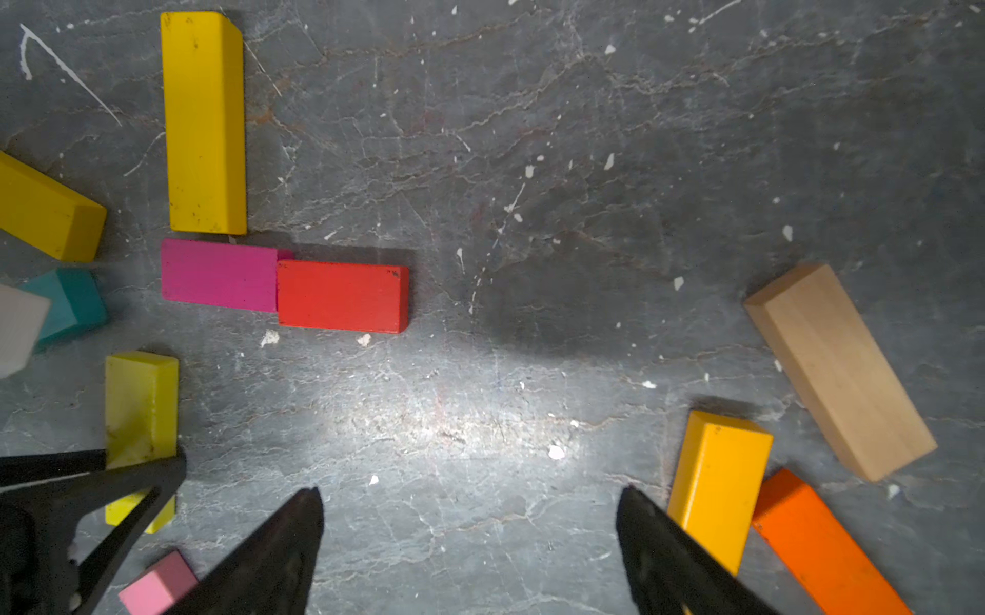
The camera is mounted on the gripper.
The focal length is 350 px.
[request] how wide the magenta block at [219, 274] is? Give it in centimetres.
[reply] 2.8cm
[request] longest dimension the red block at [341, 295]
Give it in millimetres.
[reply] 62mm
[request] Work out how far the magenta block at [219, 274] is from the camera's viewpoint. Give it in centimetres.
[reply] 16.4cm
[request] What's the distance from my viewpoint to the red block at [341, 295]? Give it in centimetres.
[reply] 16.0cm
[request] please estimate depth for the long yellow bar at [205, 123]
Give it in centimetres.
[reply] 15.7cm
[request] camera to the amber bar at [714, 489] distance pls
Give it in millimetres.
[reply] 157mm
